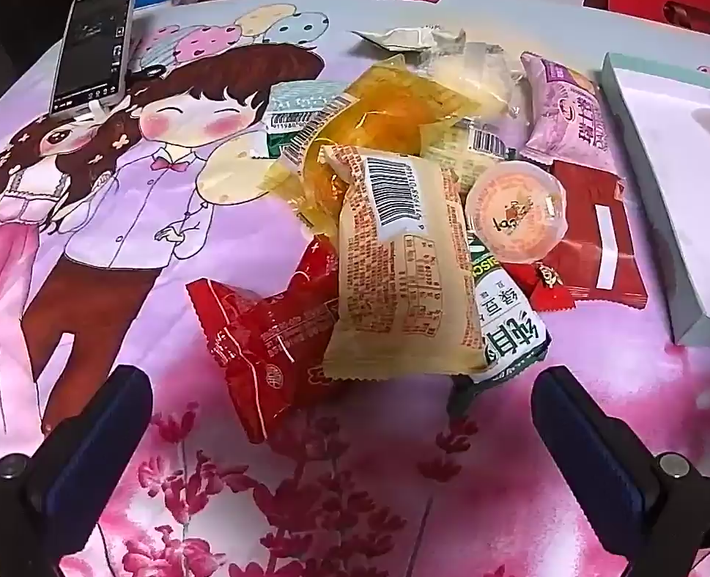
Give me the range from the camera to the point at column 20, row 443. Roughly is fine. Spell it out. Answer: Seven inches.
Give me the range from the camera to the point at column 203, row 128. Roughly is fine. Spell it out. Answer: Eleven inches.
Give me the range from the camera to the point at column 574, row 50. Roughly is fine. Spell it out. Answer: Thirteen inches.
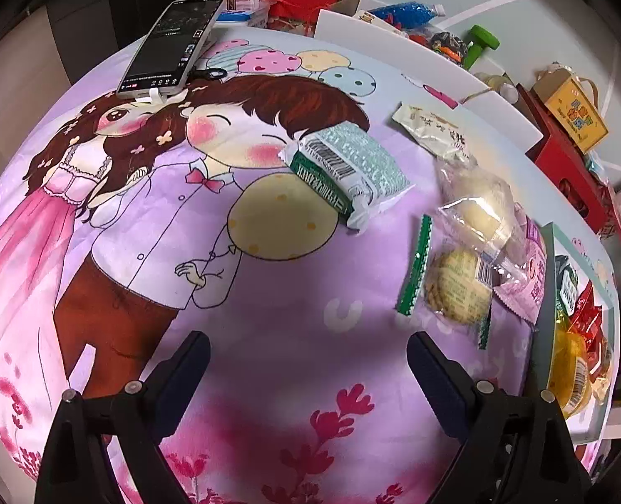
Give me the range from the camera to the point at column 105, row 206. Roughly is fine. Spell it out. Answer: Five inches.
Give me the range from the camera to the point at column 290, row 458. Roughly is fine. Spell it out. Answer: Four inches.
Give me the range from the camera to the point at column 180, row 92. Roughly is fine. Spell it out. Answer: Seven inches.
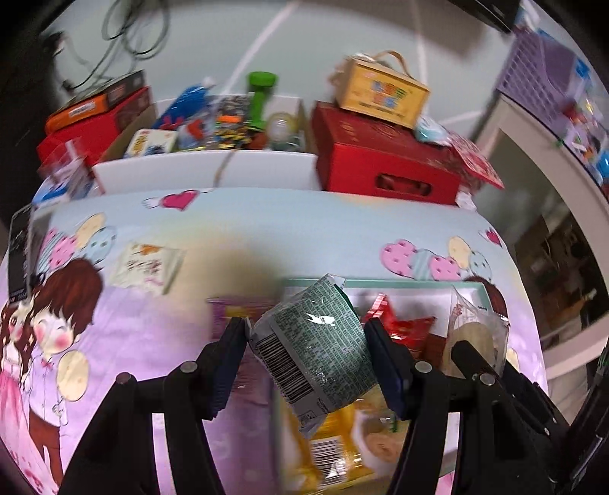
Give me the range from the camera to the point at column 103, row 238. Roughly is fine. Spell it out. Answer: Nine inches.
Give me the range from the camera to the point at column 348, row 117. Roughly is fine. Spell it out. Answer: Eighteen inches.
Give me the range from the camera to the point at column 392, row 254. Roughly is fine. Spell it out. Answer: Twelve inches.
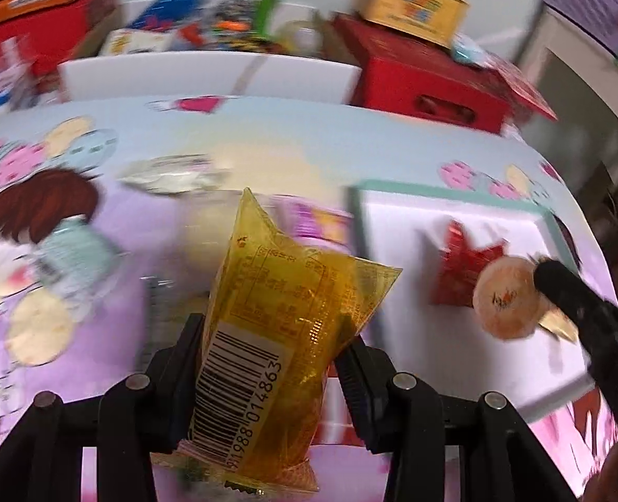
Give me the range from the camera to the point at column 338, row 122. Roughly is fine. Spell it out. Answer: Fifteen inches.
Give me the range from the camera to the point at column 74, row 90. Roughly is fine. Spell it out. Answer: Twelve inches.
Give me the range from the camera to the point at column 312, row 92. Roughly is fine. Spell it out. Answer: Sixteen inches.
